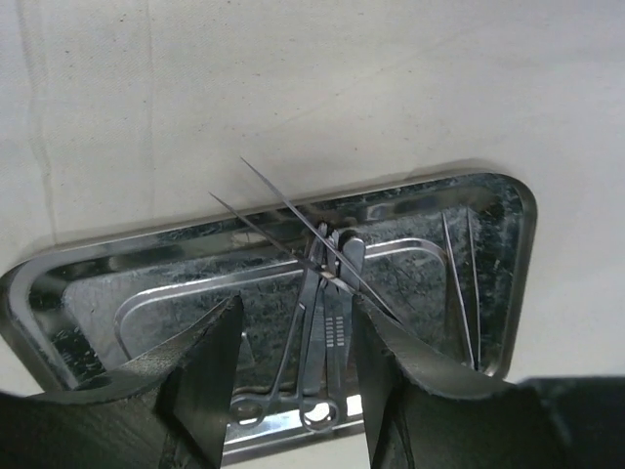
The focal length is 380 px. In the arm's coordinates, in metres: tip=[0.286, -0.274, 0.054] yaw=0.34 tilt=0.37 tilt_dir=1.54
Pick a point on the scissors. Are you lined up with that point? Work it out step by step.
Scissors: pixel (255, 405)
Going straight down, the gripper lands at: (290, 255)
Gap right in the image ≈ -0.024 m
Gap up in the image ≈ -0.100 m
Image right, in the arm's axes = (cos(yaw), sin(yaw)) = (cos(0.34), sin(0.34)) = (0.943, 0.333)
Image up, in the arm's axes = (-sin(yaw), cos(yaw)) = (-0.333, 0.943)
Move = gap right × image right + gap up × image up = -0.024 × (0.943, 0.333) + (-0.100) × (-0.333, 0.943) = (0.011, -0.102) m
New position = tip + move = (0.286, -0.274) + (0.011, -0.102) = (0.297, -0.376) m
Distance to move = √(0.011² + (-0.102)²) = 0.103 m
Lined up (within 0.02 m)? 0.103 ≥ 0.02, so no
